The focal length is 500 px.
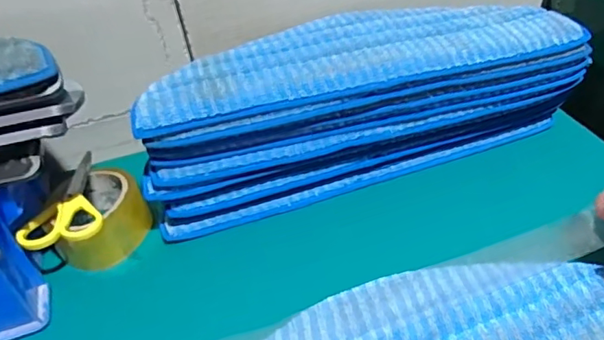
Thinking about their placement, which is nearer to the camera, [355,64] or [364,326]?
[364,326]

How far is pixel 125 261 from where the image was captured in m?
0.57

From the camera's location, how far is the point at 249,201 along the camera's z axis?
1.902 ft

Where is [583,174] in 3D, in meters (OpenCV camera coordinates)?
(0.388, 0.005, 0.652)

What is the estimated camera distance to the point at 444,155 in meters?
0.63

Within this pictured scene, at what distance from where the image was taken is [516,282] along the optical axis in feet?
1.40

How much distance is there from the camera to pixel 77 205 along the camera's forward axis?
21.53 inches

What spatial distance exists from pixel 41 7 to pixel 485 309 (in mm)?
558

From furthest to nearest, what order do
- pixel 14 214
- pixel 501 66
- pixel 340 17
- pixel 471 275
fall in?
pixel 340 17 → pixel 501 66 → pixel 14 214 → pixel 471 275

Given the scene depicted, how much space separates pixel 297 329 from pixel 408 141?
0.28m

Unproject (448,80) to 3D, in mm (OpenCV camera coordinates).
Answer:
(165, -99, 553)

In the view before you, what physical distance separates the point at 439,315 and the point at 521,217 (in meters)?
0.39

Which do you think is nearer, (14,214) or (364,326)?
(364,326)

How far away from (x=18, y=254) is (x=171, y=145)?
17.4 centimetres

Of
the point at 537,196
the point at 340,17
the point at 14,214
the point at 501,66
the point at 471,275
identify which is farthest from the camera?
the point at 537,196

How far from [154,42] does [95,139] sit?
0.491 ft

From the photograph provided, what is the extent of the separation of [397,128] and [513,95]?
5.93 inches

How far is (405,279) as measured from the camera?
1.465 ft

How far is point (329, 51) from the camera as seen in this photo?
1.847 feet

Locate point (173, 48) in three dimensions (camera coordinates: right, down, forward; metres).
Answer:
(-0.153, -0.147, 0.649)

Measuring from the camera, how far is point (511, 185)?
28.71 inches

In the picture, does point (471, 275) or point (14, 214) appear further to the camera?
point (14, 214)

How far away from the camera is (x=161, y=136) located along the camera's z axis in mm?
514
